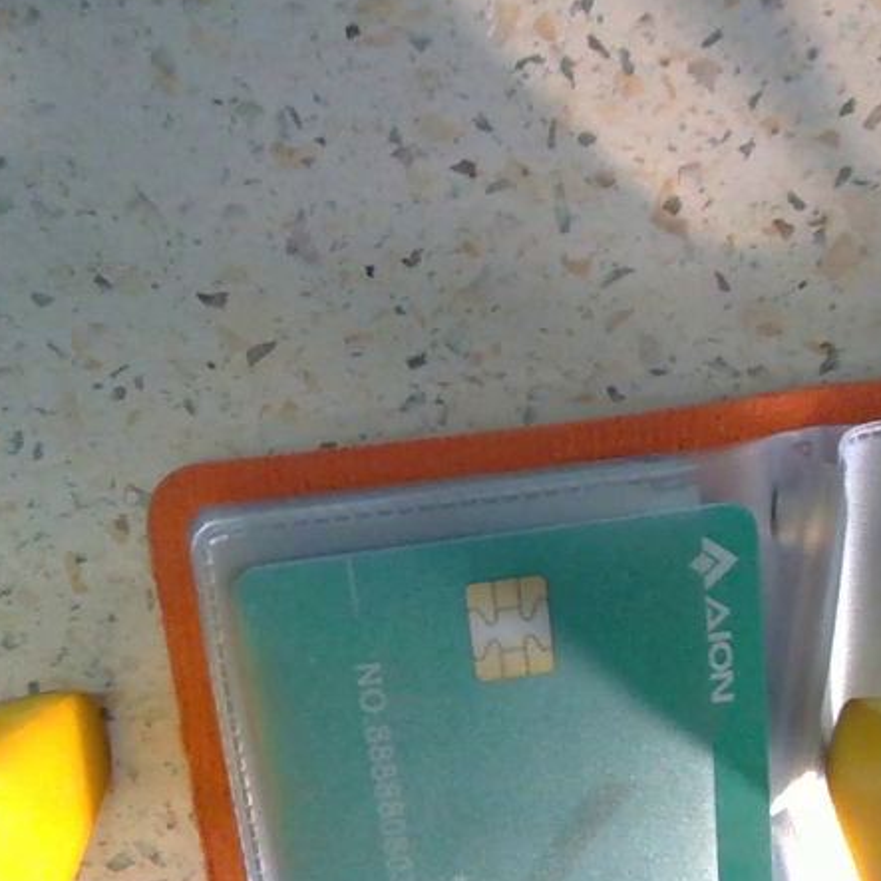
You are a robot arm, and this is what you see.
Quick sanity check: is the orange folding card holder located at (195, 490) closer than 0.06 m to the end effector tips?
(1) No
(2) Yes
(2)
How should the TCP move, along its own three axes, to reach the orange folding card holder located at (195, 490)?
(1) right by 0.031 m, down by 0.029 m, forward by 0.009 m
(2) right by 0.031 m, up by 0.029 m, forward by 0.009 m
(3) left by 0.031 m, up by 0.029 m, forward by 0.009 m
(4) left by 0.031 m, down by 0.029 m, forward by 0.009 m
(3)
